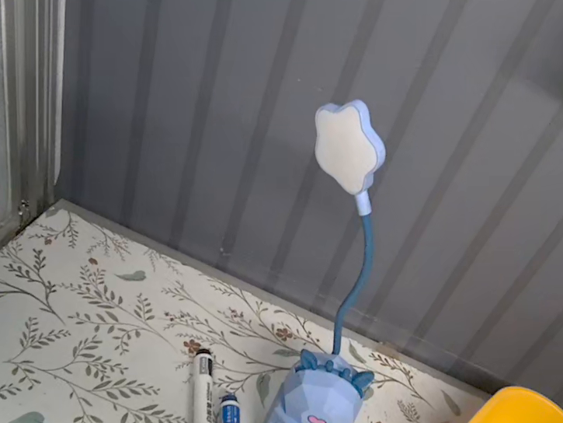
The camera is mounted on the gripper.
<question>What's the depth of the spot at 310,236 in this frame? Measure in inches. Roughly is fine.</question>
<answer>20 inches</answer>
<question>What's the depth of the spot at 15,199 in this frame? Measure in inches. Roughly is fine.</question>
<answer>21 inches</answer>
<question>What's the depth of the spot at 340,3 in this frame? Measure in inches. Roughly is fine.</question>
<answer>16 inches</answer>
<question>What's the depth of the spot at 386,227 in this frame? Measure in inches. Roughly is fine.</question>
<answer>19 inches</answer>
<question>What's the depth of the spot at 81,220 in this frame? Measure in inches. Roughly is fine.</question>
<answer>21 inches</answer>
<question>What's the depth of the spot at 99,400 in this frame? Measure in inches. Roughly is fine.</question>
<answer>15 inches</answer>
